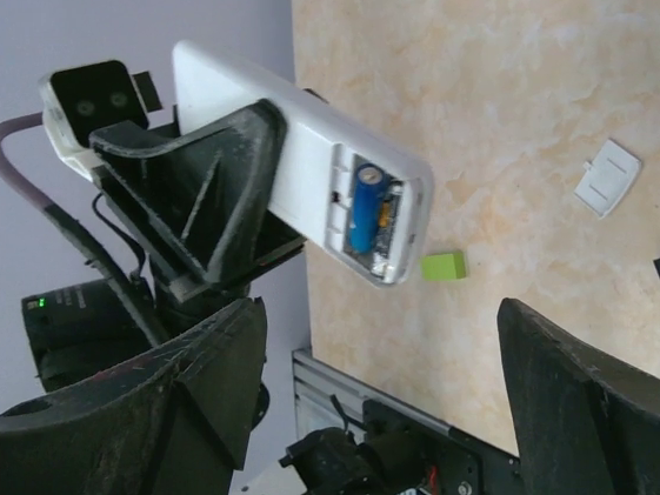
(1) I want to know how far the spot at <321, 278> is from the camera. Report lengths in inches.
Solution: 29 inches
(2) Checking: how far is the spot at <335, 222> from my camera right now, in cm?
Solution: 19 centimeters
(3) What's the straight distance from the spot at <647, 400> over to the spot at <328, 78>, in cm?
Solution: 64 centimeters
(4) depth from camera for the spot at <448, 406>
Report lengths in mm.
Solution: 519 millimeters
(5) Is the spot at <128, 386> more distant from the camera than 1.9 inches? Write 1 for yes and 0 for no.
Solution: 1
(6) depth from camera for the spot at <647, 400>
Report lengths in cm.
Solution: 7 centimeters
